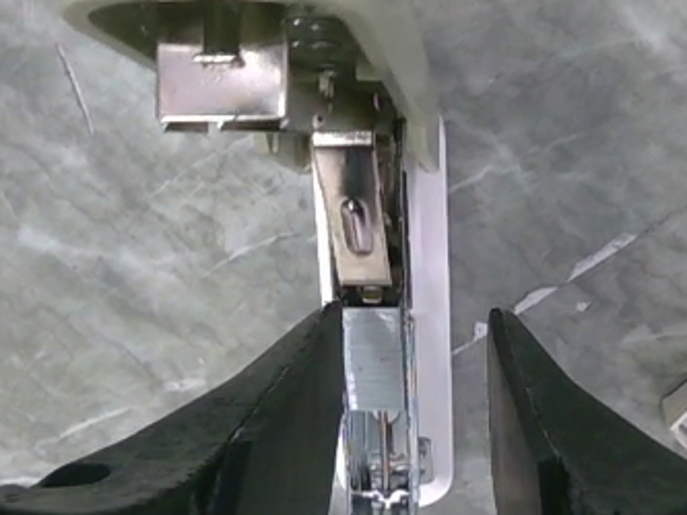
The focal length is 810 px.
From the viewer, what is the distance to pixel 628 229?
0.182 meters

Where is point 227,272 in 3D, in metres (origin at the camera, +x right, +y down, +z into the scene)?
(-0.028, 0.004, 0.205)

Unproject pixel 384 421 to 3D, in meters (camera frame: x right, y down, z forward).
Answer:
(0.009, 0.035, 0.176)

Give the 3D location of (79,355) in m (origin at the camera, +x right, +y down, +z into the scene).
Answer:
(-0.068, 0.025, 0.221)

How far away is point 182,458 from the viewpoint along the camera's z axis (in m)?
0.084

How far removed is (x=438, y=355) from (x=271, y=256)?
1.86 inches

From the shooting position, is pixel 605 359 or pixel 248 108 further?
pixel 605 359

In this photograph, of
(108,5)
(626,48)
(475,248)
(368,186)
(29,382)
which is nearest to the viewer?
(108,5)

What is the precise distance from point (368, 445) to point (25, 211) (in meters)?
0.103

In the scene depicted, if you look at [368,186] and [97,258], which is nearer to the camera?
[368,186]

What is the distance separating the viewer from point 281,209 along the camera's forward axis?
19.6cm

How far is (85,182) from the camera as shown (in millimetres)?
203

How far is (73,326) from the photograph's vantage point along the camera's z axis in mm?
218

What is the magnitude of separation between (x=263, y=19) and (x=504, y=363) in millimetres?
63

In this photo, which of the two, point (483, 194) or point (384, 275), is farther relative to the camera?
point (483, 194)

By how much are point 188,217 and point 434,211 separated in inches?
2.36

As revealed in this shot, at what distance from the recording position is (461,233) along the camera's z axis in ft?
0.624

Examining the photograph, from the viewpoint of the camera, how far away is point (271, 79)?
78mm

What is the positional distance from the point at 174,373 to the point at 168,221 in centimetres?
4.2

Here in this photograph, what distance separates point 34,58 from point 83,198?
3.4cm

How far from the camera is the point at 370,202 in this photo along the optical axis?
0.141m

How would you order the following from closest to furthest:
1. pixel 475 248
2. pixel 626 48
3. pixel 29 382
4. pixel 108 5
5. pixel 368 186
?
pixel 108 5
pixel 368 186
pixel 626 48
pixel 475 248
pixel 29 382

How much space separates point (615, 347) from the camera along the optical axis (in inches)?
7.60
